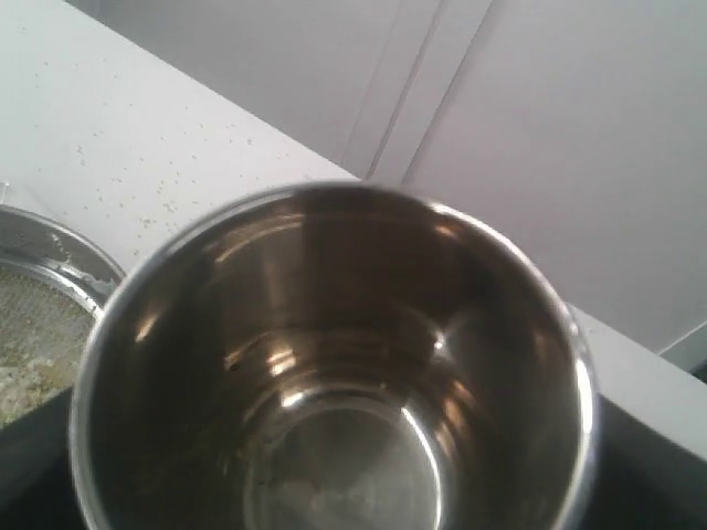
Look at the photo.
<question>Estimate depth: the surface at (107, 190). I need it in metres.</question>
<answer>0.424</answer>
<question>How far are the surface at (204, 112) and the surface at (107, 190) from each other (metres)?</question>
<answer>0.137</answer>
<question>What is the depth value of the surface at (418, 135) (metres)?</question>
<answer>0.980</answer>
<question>dist the surface at (623, 122) to the surface at (687, 155) (metres)?</question>
<answer>0.094</answer>
<question>From this vantage point, how far off is the surface at (204, 112) (metres)?</question>
<answer>0.521</answer>
<question>Find the real distance, not the image one, between the surface at (536, 85) and the surface at (304, 150). I need it in metres.</question>
<answer>0.457</answer>
<question>Please verify whether the lens is less than 0.3 metres from the surface at (687, 155).</question>
<answer>No.</answer>
